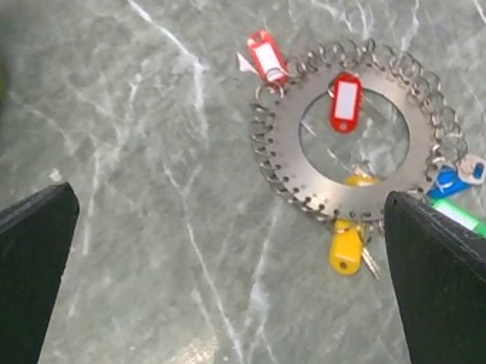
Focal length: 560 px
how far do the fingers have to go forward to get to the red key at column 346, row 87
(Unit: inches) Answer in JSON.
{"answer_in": 9.3}

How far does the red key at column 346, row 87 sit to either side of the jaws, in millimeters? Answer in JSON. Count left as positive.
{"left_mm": -81}

